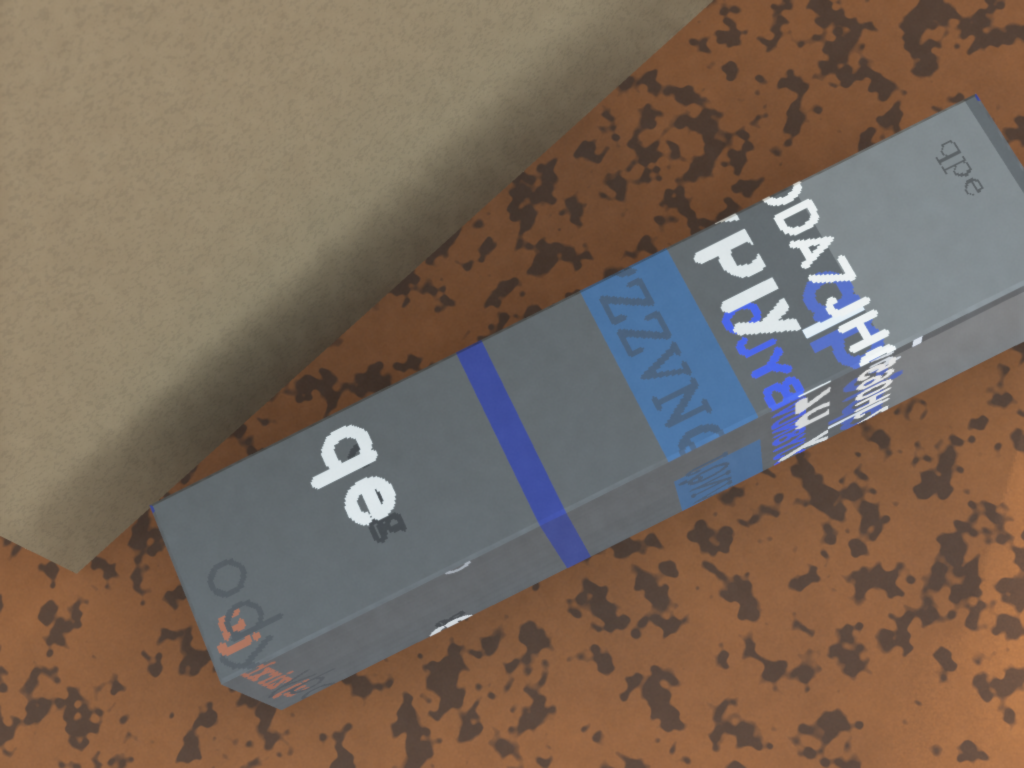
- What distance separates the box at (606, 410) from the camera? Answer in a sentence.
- It's 34.9 cm away.
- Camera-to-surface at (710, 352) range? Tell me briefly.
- 34.9 cm or so.
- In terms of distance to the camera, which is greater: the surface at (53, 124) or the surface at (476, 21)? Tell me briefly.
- Looks like the surface at (476, 21).
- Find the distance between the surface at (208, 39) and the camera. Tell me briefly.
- About 29.2 cm.
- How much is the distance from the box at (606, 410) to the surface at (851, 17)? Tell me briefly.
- 12.9 cm
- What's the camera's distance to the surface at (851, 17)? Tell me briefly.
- About 41.5 cm from the camera.
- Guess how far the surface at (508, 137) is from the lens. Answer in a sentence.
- I'd say 39.8 cm.
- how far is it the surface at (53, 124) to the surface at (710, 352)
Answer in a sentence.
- The distance is about 13.8 cm.
